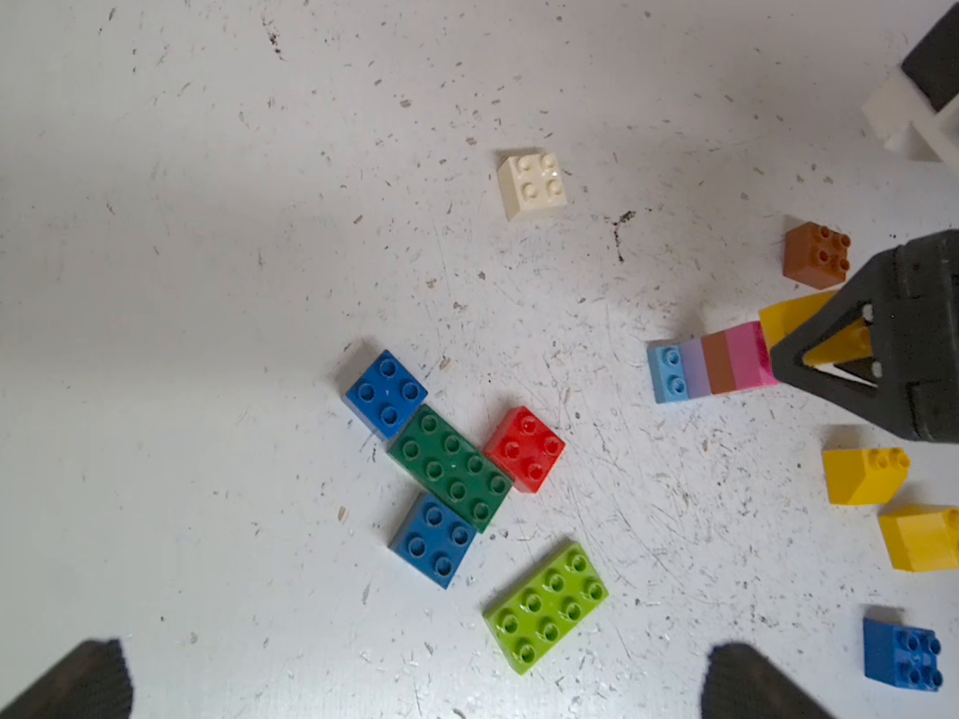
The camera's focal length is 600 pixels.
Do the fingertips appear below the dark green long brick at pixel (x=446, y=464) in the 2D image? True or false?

True.

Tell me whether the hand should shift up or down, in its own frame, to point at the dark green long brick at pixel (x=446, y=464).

Down.

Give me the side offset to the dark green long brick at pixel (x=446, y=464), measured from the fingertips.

0.016 m right.

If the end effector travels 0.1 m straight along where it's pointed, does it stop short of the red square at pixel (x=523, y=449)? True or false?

True.

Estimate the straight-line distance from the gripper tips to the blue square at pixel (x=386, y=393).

0.212 m.

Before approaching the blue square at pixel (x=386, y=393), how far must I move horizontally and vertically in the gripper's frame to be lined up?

0.015 m left, 0.075 m down.

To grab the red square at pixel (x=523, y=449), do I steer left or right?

Right.

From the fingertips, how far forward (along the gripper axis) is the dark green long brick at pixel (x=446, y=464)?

0.188 m.

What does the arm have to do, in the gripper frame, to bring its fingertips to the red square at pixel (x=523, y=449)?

0.057 m right, 0.106 m down, 0.195 m forward.

